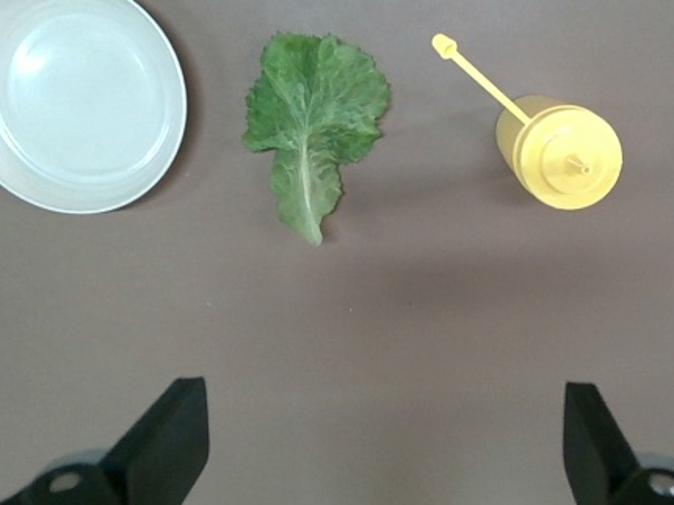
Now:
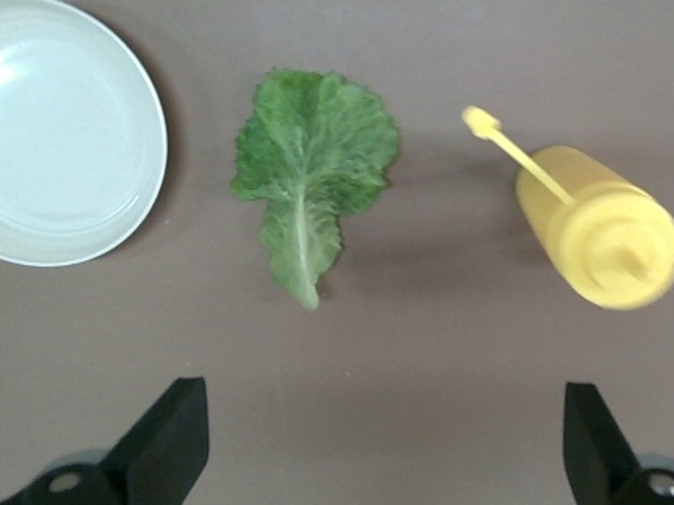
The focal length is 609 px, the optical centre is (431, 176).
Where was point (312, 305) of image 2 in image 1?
[316, 241]
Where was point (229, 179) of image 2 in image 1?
[241, 134]
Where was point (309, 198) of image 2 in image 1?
[311, 147]
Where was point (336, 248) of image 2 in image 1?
[336, 193]
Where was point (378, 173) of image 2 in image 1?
[372, 123]
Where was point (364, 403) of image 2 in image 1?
[366, 337]
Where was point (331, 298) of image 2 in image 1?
[334, 239]
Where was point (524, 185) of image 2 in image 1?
[500, 128]
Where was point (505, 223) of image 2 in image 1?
[487, 167]
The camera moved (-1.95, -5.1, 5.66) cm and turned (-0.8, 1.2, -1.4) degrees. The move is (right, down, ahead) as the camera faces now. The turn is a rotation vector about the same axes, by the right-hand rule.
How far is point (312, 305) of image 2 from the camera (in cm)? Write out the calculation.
In image 1: (316, 241)
Lens distortion: small
With the camera's turn undone = (316, 241) rotated by (0.8, -1.2, 1.4) degrees = (301, 230)
Parallax in y = 230 - 305 = -75 px
Pixels from centre = 230 - 176 = 54 px
Depth = (focal length * move down - pixels from centre * move ahead) / parallax = (609 * (-5.1) - 54 * 5.66) / (-75) = (-3105.9 - 305.64) / (-75) = -3411.54 / (-75) = 45.5 cm
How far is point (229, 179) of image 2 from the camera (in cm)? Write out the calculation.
In image 1: (241, 134)
Lens distortion: small
With the camera's turn undone = (241, 134) rotated by (0.8, -1.2, 1.4) degrees = (228, 120)
Parallax in y = 120 - 179 = -59 px
Pixels from centre = 120 - 176 = -56 px
Depth = (focal length * move down - pixels from centre * move ahead) / parallax = (609 * (-5.1) - (-56) * 5.66) / (-59) = (-3105.9 - (-316.96)) / (-59) = -2788.94 / (-59) = 47.3 cm
